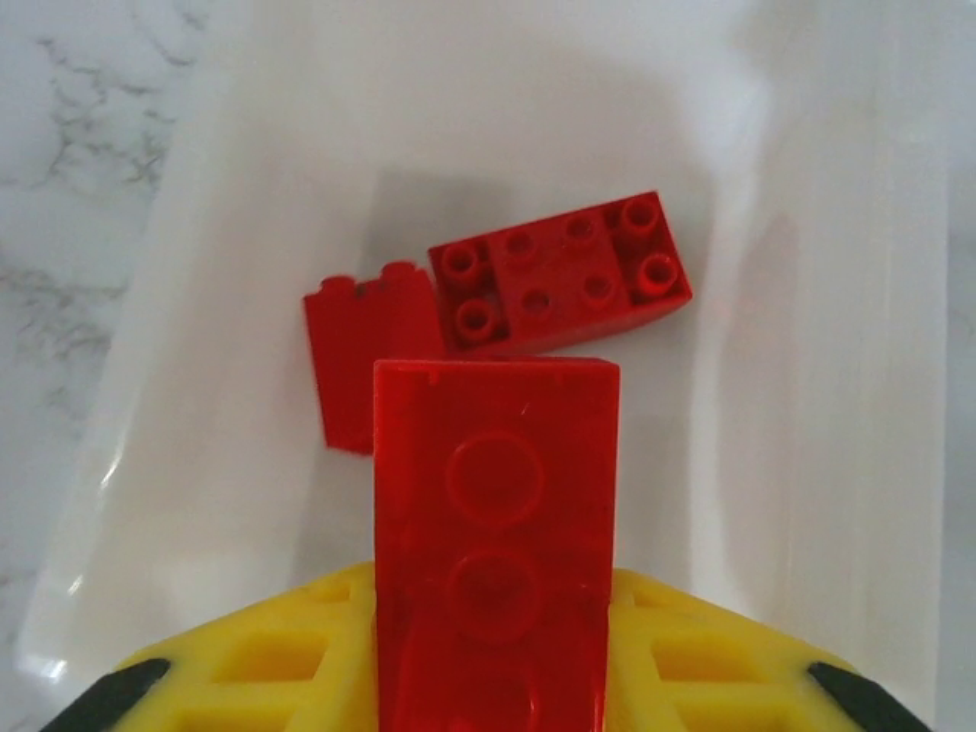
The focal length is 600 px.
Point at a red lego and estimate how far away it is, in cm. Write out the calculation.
Location: (496, 464)
Edge pixels: (375, 545), (612, 545)
Size in the image = 612 − 375 = 237 px
True size ≈ 2.9 cm
Depth = focal length × true size ÷ size in the image = 600 × 2.9 ÷ 237 = 7.3 cm
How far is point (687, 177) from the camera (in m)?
0.179
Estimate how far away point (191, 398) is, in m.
0.179
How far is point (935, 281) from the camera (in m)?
0.167
